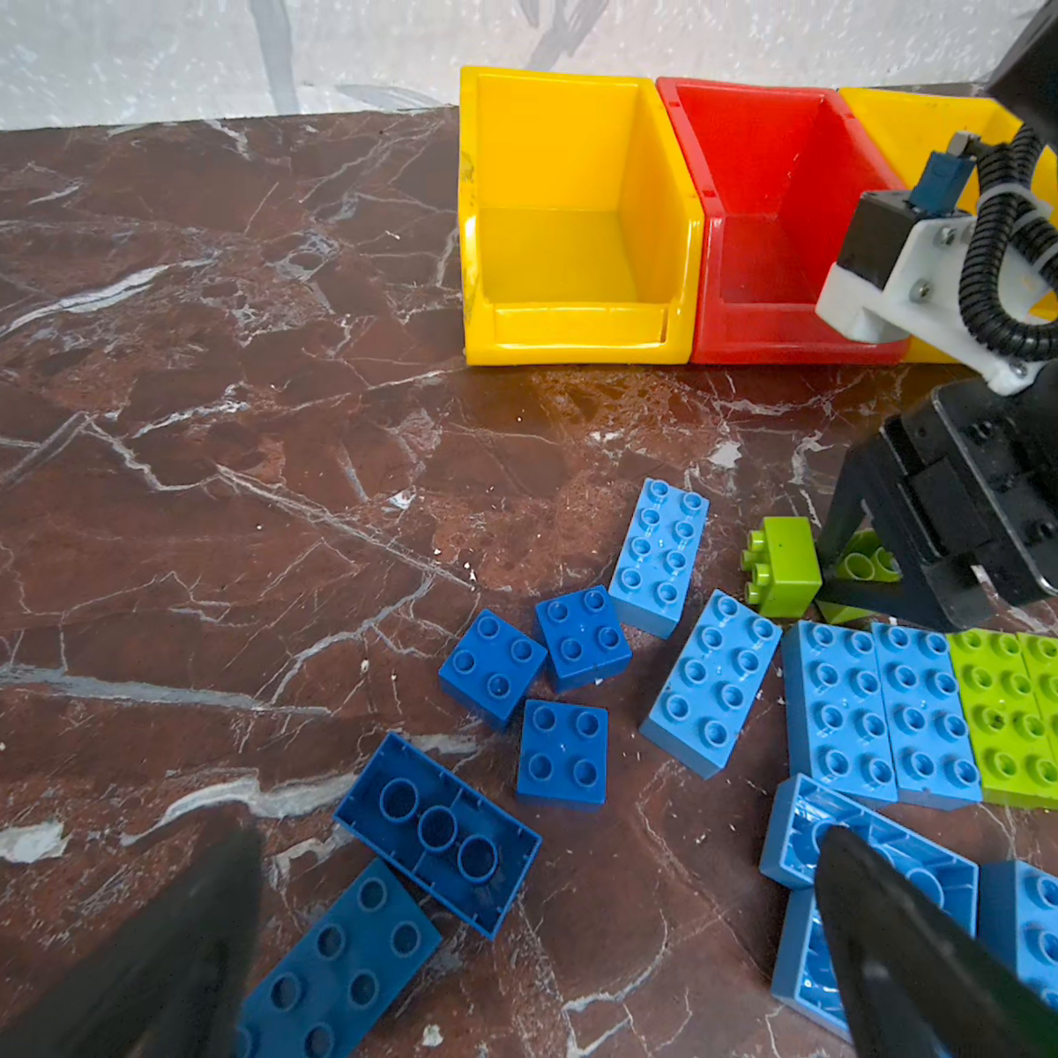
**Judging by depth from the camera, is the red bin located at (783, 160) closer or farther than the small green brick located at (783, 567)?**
Farther

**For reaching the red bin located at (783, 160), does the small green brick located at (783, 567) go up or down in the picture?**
Up

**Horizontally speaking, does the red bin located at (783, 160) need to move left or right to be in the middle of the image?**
Left

